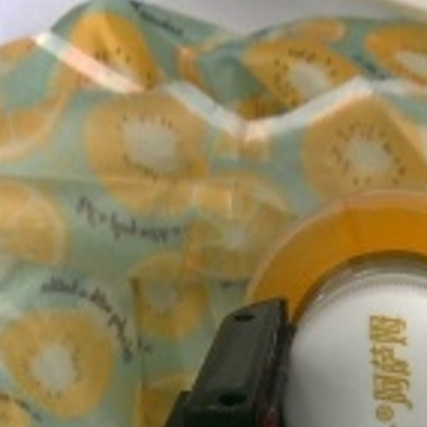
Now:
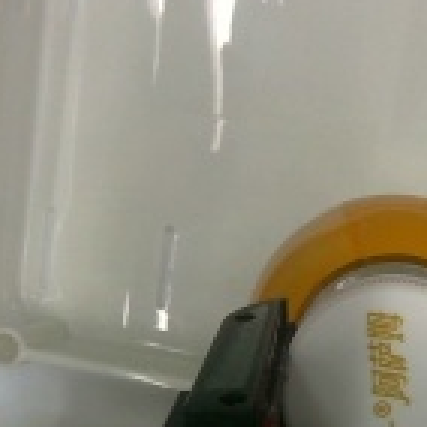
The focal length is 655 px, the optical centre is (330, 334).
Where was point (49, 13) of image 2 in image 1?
out of view
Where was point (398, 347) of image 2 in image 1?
moved
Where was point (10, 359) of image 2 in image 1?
out of view
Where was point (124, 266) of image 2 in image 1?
out of view
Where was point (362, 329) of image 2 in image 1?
moved
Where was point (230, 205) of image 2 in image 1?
out of view
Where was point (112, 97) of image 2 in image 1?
out of view
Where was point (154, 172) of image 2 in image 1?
out of view
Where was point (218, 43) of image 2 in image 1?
out of view
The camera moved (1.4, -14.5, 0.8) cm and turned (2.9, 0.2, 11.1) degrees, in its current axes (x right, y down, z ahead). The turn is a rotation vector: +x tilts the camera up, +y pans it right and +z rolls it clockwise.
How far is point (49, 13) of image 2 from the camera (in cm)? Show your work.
Same point in image 1: out of view, so can't triangulate
Depth ≈ 26.8 cm
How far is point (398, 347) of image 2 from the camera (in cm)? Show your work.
Same point in image 1: it moved, so can't triangulate
Depth ≈ 9.0 cm
